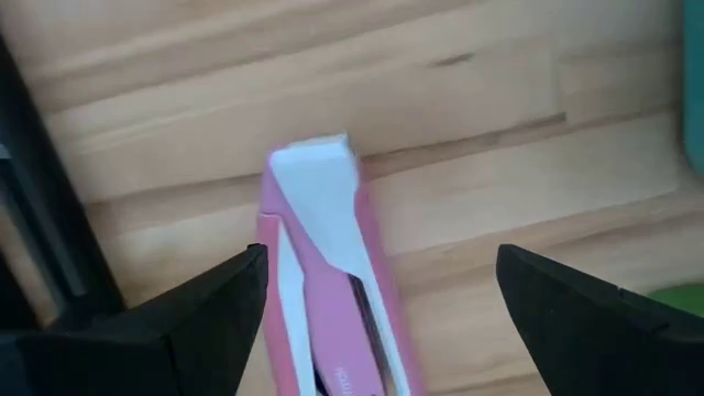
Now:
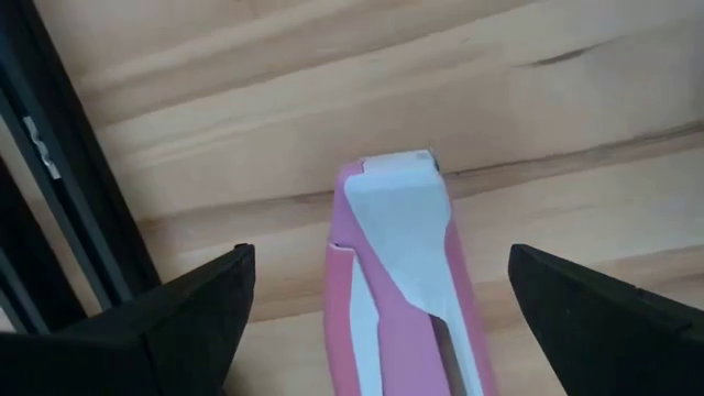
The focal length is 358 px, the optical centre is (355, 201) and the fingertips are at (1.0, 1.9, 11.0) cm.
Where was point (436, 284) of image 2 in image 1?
[350, 244]
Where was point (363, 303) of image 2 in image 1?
[289, 262]
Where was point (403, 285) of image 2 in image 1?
[323, 249]
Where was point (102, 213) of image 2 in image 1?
[49, 196]
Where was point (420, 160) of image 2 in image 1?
[335, 139]
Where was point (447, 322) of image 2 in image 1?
[362, 281]
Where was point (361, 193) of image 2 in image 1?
[284, 166]
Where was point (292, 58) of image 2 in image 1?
[230, 55]
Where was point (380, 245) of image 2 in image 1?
[303, 213]
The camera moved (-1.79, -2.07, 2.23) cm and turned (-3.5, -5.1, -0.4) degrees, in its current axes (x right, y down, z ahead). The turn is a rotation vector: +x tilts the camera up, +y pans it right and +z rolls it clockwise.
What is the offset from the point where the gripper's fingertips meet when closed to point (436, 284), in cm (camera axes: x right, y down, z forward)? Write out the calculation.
In image 1: (350, 244)
Lens distortion: small
Without the rotation = (350, 244) rotated by (3.5, 5.1, 0.4) degrees = (382, 222)
Parallax in y = 222 - 284 = -62 px
Pixels from centre = 222 - 201 = 21 px
Depth = (focal length * move down - pixels from centre * move ahead) / parallax = (358 * (-2.07) - 21 * 2.23) / (-62) = (-741.06 - 46.83) / (-62) = -787.89 / (-62) = 12.7 cm
Right of the camera = (x - centre x) * depth / focal length = (436 - 355) * 12.7 / 358 = 2.9 cm
Down from the camera = (y - centre y) * depth / focal length = (284 - 201) * 12.7 / 358 = 2.9 cm
From the fingertips = (right, down, depth) - fingertips = (2.9, 2.9, 12.7) - (1.0, 1.9, 11.0) = (1.9, 1.0, 1.7) cm
Between the fingers? maybe
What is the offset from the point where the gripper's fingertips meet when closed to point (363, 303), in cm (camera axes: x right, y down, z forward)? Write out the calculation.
In image 1: (289, 262)
Lens distortion: small
Without the rotation = (289, 262) rotated by (3.5, 5.1, 0.4) degrees = (322, 239)
Parallax in y = 239 - 303 = -64 px
Pixels from centre = 239 - 201 = 38 px
Depth = (focal length * move down - pixels from centre * move ahead) / parallax = (358 * (-2.07) - 38 * 2.23) / (-64) = (-741.06 - 84.74) / (-64) = -825.8 / (-64) = 12.9 cm
Right of the camera = (x - centre x) * depth / focal length = (363 - 355) * 12.9 / 358 = 0.3 cm
Down from the camera = (y - centre y) * depth / focal length = (303 - 201) * 12.9 / 358 = 3.7 cm
From the fingertips = (right, down, depth) - fingertips = (0.3, 3.7, 12.9) - (1.0, 1.9, 11.0) = (-0.7, 1.8, 1.9) cm
Between the fingers? no
